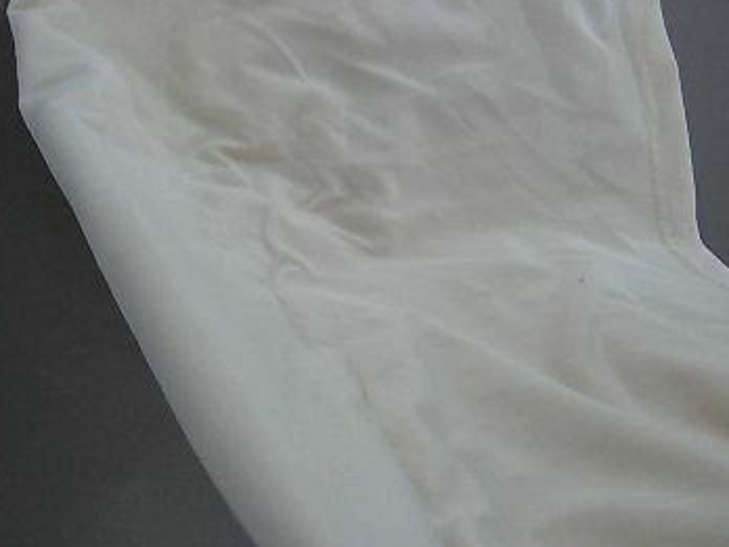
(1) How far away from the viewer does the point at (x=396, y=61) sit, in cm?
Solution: 41.1cm
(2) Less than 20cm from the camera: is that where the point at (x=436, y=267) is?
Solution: nope
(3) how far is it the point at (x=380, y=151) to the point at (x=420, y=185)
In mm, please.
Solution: 23mm
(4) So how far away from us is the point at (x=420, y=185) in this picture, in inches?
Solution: 16.1in
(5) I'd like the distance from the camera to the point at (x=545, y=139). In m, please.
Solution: 0.439m
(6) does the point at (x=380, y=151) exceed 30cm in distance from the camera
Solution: yep
